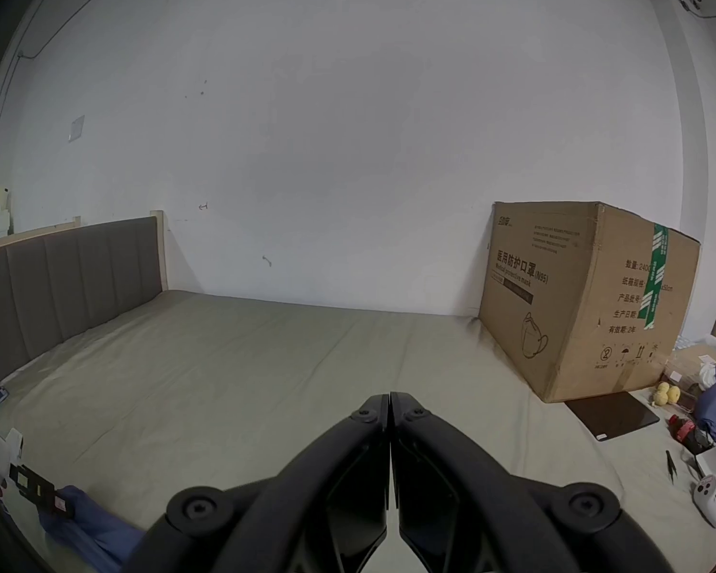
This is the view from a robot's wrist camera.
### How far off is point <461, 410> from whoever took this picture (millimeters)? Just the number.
535

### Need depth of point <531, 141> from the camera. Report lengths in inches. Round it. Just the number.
34

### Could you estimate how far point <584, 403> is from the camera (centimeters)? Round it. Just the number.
50

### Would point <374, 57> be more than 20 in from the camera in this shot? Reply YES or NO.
YES.

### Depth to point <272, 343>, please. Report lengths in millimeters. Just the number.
790

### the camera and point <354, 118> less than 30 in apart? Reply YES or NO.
NO.

